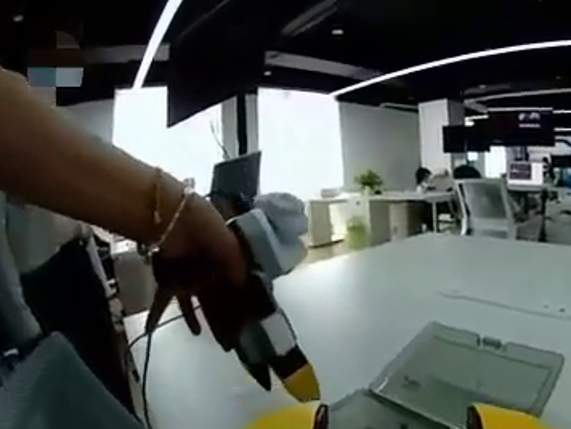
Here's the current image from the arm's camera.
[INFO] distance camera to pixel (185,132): 418 cm
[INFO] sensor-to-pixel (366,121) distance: 554 cm
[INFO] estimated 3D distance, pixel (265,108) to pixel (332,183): 161 cm
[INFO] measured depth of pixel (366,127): 554 cm
